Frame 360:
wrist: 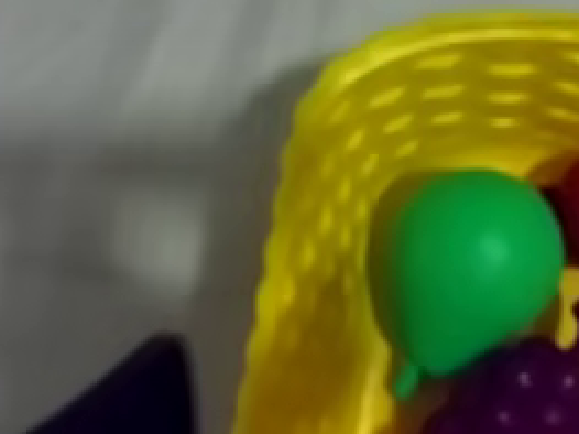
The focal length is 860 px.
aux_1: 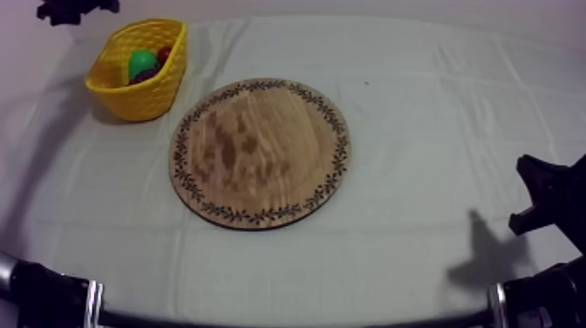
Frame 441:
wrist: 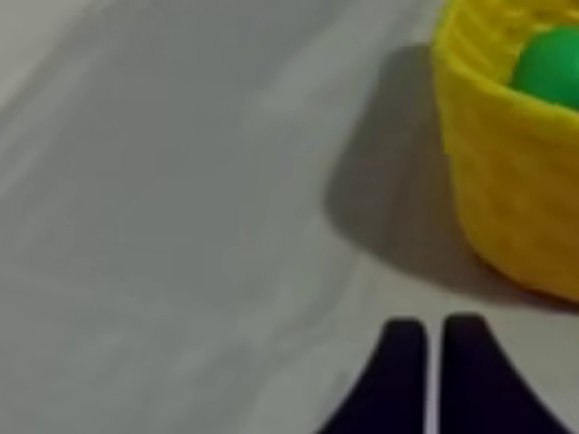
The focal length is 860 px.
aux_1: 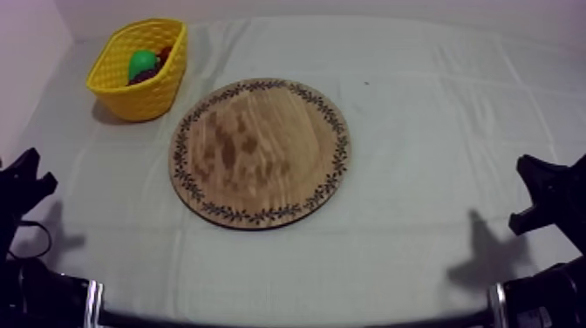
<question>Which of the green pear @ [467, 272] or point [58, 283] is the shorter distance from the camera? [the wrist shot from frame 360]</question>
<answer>the green pear @ [467, 272]</answer>
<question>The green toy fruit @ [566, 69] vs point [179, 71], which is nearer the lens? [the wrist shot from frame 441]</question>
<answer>The green toy fruit @ [566, 69], it seems.</answer>
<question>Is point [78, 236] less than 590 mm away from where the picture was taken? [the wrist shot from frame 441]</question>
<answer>yep</answer>
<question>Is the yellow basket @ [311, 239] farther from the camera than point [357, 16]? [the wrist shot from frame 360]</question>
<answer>nope</answer>
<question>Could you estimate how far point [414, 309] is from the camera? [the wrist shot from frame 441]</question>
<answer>Roughly 399 mm from the viewpoint.</answer>
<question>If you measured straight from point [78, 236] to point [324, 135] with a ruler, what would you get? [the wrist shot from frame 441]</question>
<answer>Approximately 160 mm.</answer>
